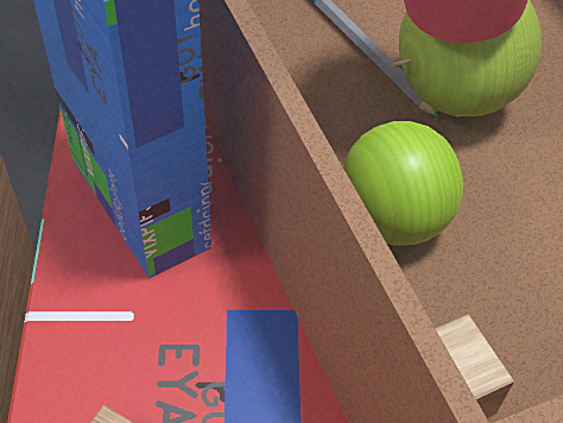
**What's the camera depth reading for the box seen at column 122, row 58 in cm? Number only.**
33

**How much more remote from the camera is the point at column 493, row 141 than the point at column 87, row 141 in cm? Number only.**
7

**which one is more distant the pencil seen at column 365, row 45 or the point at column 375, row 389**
pencil seen at column 365, row 45

